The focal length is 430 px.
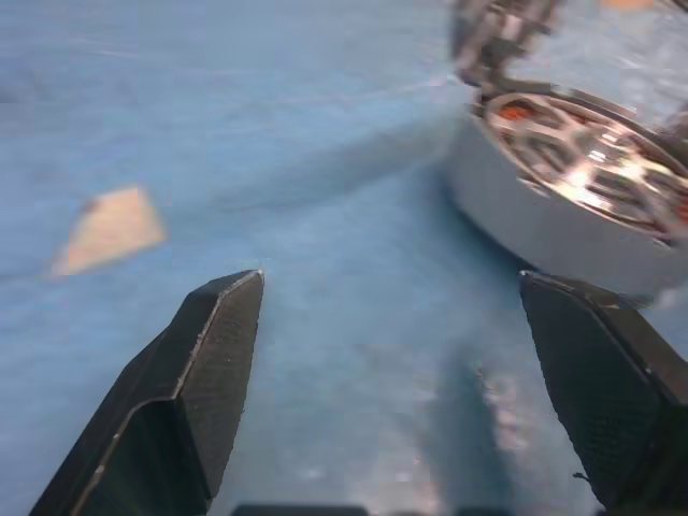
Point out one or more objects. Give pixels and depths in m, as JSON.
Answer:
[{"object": "small tan scrap", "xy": [109, 226], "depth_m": 0.119}]

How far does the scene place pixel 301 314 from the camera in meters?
0.111

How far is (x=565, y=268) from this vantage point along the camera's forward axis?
0.408ft

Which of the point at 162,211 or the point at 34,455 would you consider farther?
the point at 162,211

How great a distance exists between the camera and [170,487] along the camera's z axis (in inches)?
2.44

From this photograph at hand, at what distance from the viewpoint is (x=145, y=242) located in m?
0.118

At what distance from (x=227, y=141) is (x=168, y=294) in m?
0.072

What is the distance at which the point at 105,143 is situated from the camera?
141 mm

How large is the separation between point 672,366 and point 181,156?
0.143 meters

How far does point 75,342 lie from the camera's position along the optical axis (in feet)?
0.309

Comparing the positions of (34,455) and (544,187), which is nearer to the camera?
(34,455)

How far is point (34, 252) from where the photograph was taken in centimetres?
10.8

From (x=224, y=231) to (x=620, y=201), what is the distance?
0.116 metres

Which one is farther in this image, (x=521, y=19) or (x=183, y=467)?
(x=521, y=19)

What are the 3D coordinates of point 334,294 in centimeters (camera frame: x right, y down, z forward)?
(-0.3, 1.0, 11.8)

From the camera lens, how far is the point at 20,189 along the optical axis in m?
0.121

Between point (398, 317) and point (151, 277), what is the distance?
6.6 cm

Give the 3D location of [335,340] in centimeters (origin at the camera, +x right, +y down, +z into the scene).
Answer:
(-0.2, 2.1, 10.8)
